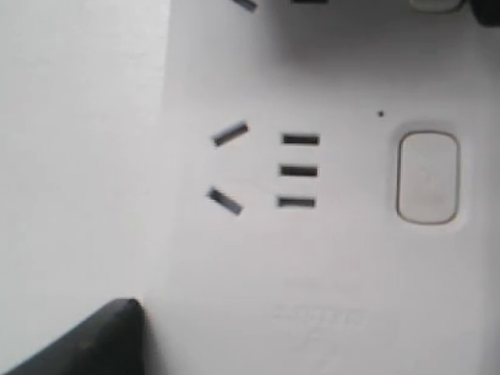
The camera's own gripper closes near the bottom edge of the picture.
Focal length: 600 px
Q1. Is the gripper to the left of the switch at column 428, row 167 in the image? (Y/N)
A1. Y.

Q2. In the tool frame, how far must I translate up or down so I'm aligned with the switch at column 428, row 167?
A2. Up 1.5 inches.

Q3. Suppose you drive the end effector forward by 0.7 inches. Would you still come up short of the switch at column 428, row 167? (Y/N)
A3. N.

